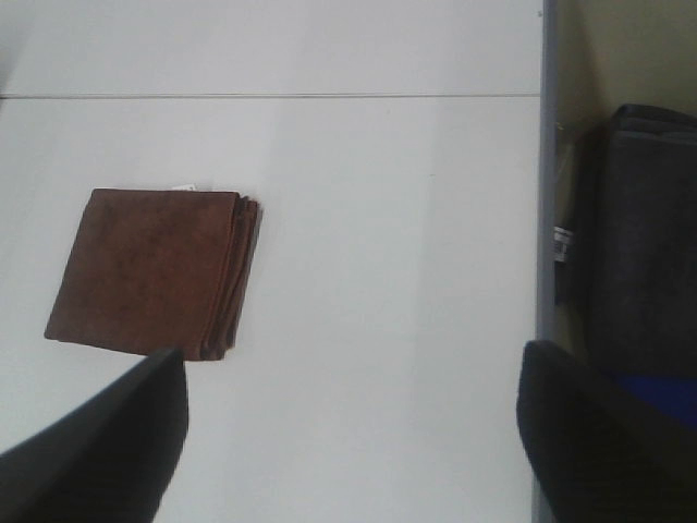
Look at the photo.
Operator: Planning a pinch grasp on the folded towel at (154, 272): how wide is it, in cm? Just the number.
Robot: 17.2
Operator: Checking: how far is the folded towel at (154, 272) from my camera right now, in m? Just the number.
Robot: 0.485
